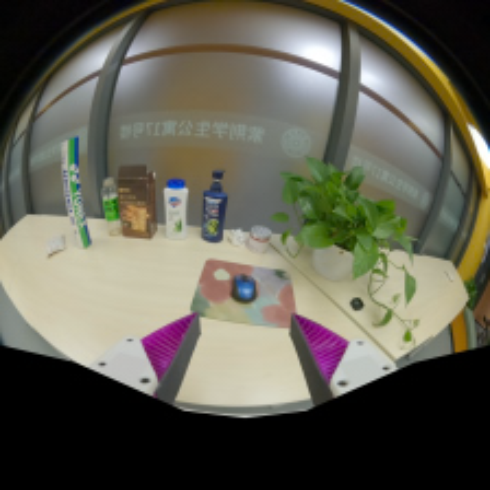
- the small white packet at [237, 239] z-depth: 26 inches
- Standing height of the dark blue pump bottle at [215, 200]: 9 inches
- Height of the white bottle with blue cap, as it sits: 8 inches
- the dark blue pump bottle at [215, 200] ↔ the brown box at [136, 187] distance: 10 inches
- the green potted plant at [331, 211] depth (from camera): 18 inches
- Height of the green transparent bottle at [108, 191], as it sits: 8 inches
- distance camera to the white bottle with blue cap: 21 inches
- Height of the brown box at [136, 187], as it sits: 9 inches
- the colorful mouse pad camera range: 18 inches
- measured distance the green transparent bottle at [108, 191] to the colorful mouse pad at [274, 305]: 25 inches
